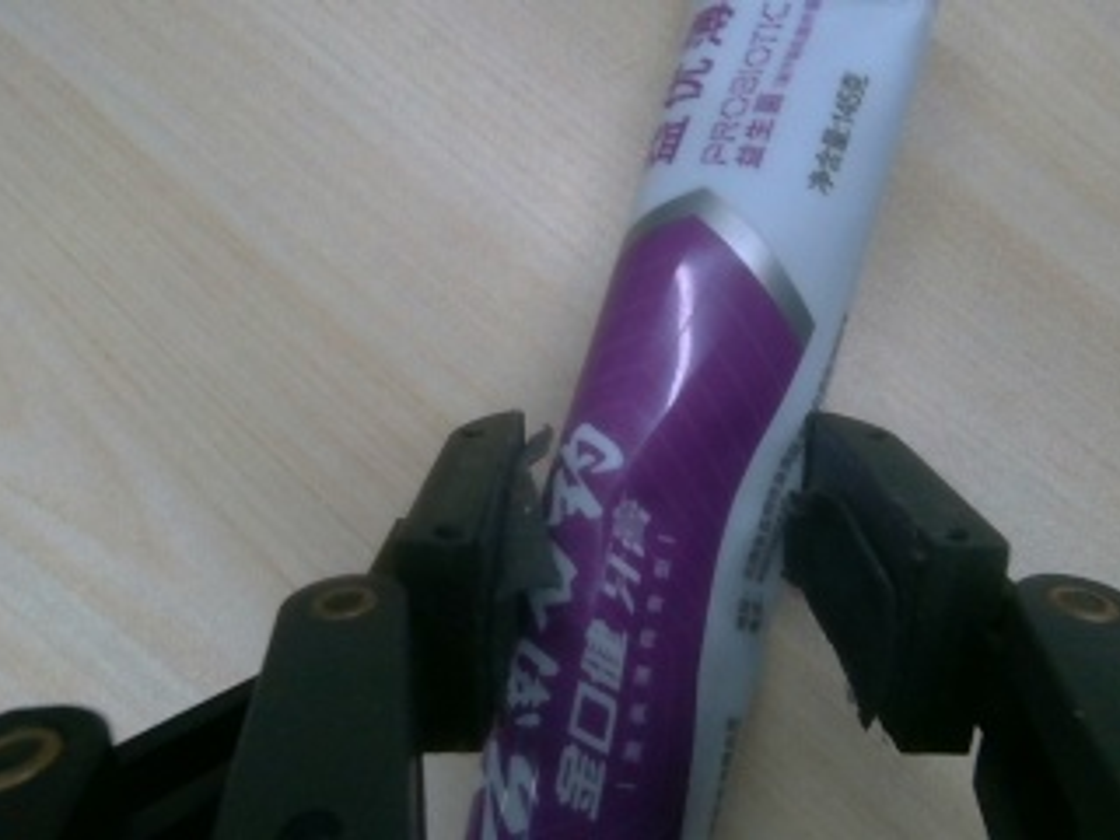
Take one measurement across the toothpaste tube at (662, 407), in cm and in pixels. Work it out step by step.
Actual size ≈ 2.6 cm
Edges: (578, 385), (794, 443)
Size in the image = sqrt((794 - 578)^2 + (443 - 385)^2) = 224 px
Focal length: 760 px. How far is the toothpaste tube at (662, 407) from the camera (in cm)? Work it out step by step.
Depth = focal length * actual size / size in the image = 760 * 2.6 / 224 = 8.8 cm
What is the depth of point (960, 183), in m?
0.125
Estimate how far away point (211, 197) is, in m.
0.129
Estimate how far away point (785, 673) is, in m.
0.119
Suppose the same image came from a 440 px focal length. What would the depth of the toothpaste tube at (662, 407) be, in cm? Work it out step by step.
Depth = focal length * actual size / size in the image = 440 * 2.6 / 224 = 5.1 cm
